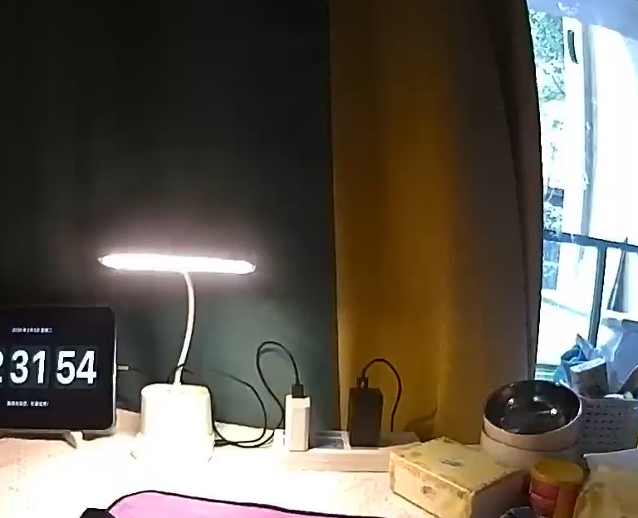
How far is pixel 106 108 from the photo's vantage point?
2.152ft

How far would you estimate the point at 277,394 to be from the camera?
2.175 ft

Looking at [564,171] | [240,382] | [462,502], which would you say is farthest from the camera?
[564,171]

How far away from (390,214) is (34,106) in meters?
0.534

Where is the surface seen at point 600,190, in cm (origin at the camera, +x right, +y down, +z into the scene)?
(139.3, -40.6, 228.7)

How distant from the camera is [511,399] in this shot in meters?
0.570

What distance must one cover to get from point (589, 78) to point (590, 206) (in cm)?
67.1

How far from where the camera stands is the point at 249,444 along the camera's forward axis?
634 millimetres

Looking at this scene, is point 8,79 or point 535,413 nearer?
point 535,413

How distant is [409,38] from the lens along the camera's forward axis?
599 millimetres

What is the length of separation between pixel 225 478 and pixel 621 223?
234.7 centimetres

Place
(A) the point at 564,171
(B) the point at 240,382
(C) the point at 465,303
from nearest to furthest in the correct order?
(C) the point at 465,303, (B) the point at 240,382, (A) the point at 564,171

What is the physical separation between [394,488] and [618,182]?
7.523 feet

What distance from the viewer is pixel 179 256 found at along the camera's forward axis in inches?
19.49

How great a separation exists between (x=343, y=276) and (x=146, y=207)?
0.278 m

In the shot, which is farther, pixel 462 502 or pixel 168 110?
pixel 168 110

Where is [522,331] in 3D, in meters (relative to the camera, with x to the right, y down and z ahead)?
(0.263, 0.085, 0.619)

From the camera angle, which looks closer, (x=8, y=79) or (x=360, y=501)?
(x=360, y=501)

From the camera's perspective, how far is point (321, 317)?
659 mm

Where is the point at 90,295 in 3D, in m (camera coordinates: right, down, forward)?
(-0.326, 0.041, 0.680)

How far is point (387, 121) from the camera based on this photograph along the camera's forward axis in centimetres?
63.0

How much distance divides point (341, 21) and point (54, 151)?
43.0 cm

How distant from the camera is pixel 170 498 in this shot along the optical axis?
0.472 meters
